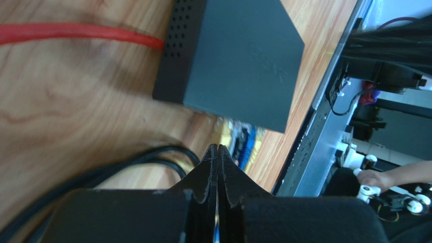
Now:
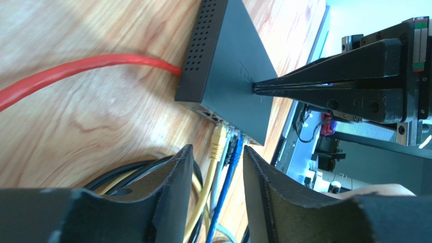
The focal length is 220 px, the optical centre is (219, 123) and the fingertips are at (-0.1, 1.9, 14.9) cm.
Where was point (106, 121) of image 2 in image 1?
[51, 106]
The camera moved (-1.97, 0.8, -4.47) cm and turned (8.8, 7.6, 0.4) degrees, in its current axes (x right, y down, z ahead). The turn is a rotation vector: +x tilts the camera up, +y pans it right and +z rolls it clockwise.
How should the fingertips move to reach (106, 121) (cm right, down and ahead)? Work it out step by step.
Same point in image 1: (51, 106)
Lens distortion: small
With the camera's turn undone = (51, 106) rotated by (-8.8, -7.6, -0.4) degrees = (-1, 141)
Parallax in x = -1 − 106 = -107 px
Pixels from centre = -1 − 219 = -220 px
Depth = (focal length × move right − pixels from centre × move ahead) ÷ parallax = (220 × (-1.97) − (-220) × (-4.47)) ÷ (-107) = (-433.4 − 983.4) ÷ (-107) = -1416.8 ÷ (-107) = 13.2 cm
Right of the camera = (x − centre x) × depth ÷ focal length = (106 − 219) × 13.2 ÷ 220 = -6.8 cm
Down from the camera = (y − centre y) × depth ÷ focal length = (121 − 123) × 13.2 ÷ 220 = -0.1 cm
Offset = (right, down, depth) − fingertips = (-6.8, -0.1, 13.2) − (-0.1, 1.9, 14.9) = (-6.7, -2.0, -1.7) cm
If I closed now, would that point be between the fingertips? no
